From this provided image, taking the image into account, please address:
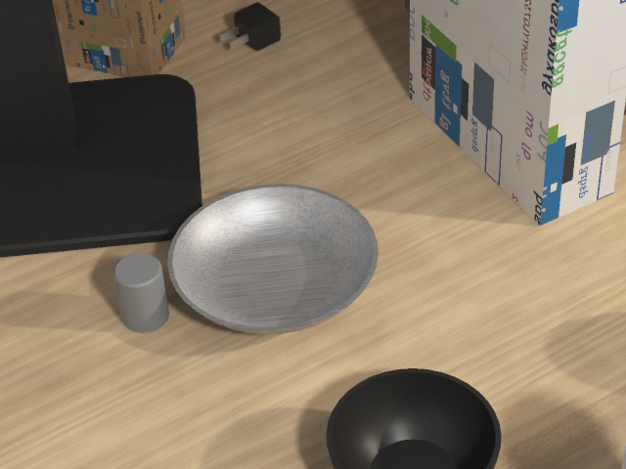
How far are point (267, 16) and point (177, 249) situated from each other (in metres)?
0.253

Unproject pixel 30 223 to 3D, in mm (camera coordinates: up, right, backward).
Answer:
(7, -183, -946)

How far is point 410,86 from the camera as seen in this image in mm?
1029

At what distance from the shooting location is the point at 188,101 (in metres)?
1.032

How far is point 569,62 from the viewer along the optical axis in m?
0.854

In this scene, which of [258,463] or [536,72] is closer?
[258,463]

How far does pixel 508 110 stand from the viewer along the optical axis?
0.917 meters

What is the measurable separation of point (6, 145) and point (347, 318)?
274mm

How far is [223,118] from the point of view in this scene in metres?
1.031

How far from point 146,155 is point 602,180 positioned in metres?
0.303

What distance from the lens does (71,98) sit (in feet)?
3.413

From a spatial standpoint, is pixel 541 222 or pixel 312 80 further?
pixel 312 80

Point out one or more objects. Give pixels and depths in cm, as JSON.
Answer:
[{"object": "cylinder", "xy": [141, 292], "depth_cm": 85.9}]

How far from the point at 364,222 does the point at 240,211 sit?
0.083 m

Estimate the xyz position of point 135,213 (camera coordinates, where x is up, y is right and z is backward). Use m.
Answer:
(0.014, -0.115, -0.948)

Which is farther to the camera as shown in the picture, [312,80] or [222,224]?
[312,80]

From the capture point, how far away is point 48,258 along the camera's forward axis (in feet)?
3.070

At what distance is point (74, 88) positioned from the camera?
3.439 ft
